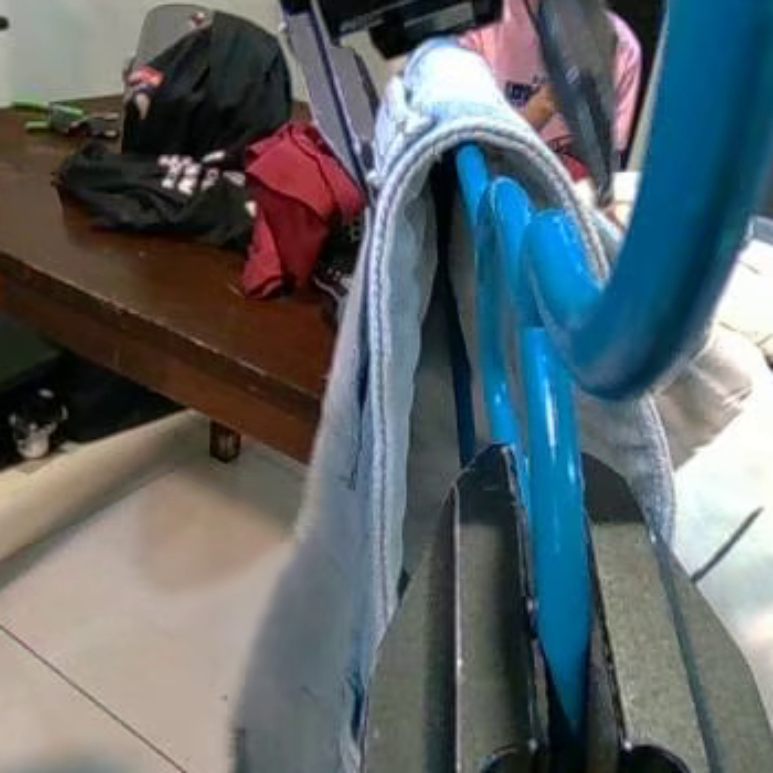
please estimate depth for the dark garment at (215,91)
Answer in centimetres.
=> About 80.1 cm.
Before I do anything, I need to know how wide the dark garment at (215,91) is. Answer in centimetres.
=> About 15.2 cm.
